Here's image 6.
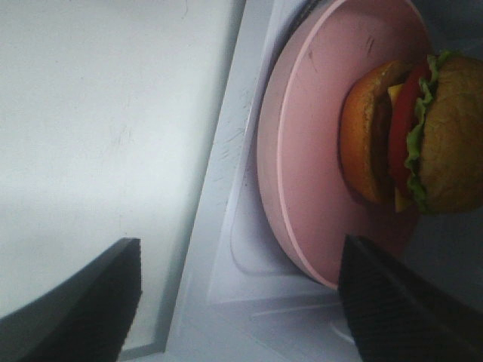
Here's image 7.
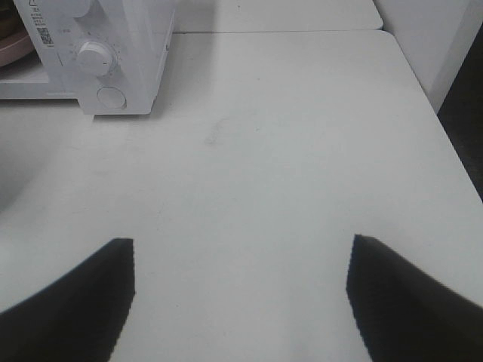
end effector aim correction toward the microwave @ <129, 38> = left: 0.121 m, up: 0.054 m
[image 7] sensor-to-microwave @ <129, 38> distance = 0.436 m
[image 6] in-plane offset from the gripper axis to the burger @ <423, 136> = right: 0.111 m, up: 0.008 m
